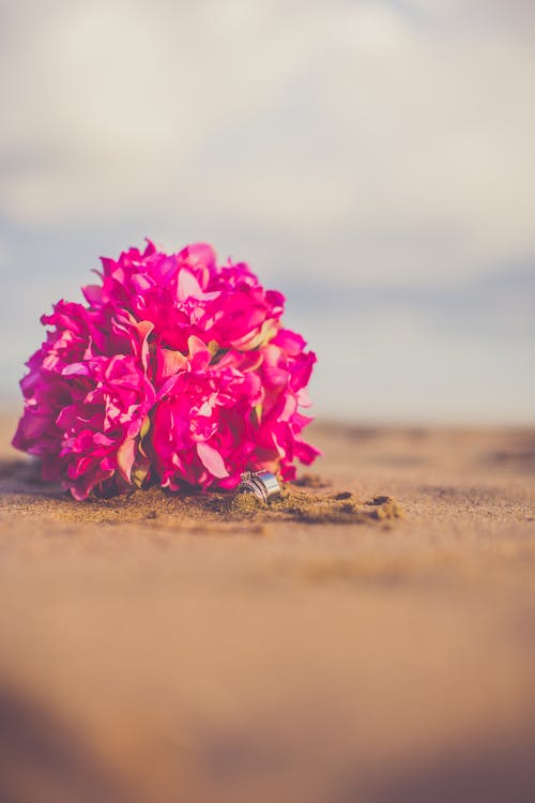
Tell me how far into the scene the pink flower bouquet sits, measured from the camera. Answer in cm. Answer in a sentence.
The pink flower bouquet appears at a camera distance of 69.6 centimeters.
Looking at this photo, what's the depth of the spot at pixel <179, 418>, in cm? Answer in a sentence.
In this image, the depth of the spot at pixel <179, 418> is roughly 69.5 centimeters.
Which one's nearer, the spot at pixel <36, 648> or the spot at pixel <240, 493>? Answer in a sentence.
Between the spot at pixel <36, 648> and the spot at pixel <240, 493>, the one closer to the camera is the spot at pixel <36, 648>.
